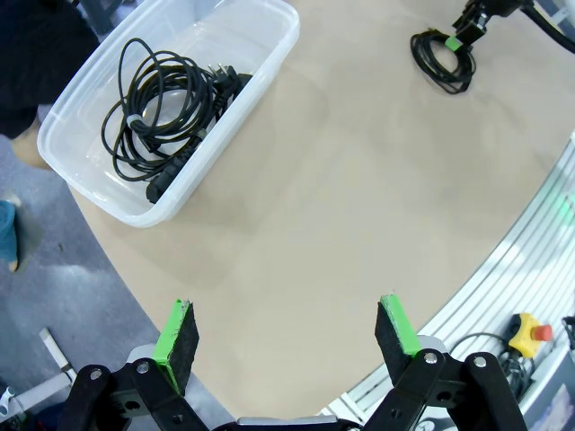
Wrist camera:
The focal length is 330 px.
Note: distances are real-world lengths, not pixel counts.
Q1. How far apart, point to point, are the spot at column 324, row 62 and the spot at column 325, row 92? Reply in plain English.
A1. Going straight from the spot at column 324, row 62 to the spot at column 325, row 92 covers 5.7cm.

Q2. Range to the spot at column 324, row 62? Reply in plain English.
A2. Measured from the camera, the spot at column 324, row 62 is 47.1cm away.

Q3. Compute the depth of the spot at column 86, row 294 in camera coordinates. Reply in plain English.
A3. Relative to the camera, the spot at column 86, row 294 sits at a depth of 123.2cm.

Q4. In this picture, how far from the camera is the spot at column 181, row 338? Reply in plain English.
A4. The spot at column 181, row 338 is at a depth of 11.7cm.

